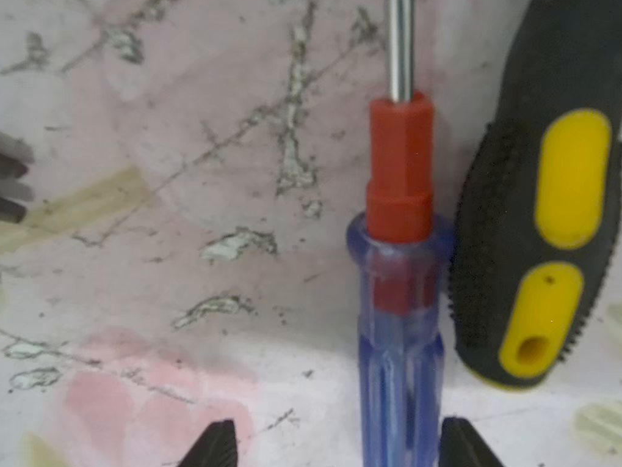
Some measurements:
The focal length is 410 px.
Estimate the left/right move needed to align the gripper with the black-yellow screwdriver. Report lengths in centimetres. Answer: right: 3.1
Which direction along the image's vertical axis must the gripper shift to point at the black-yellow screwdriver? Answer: up
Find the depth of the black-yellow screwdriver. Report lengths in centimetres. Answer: 6.4
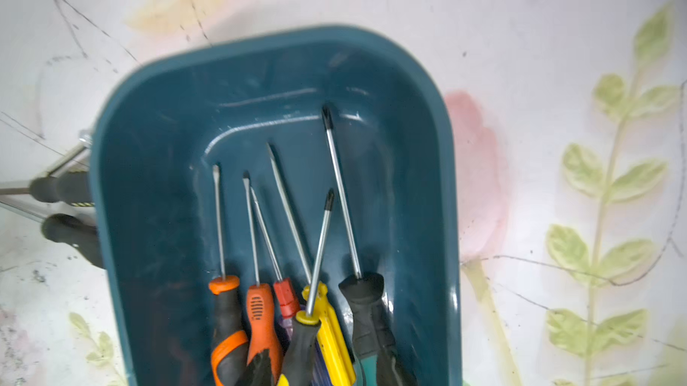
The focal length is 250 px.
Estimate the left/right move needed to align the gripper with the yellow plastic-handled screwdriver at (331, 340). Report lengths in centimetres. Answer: right: 0.5
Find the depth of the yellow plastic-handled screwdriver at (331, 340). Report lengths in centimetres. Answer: 17.1
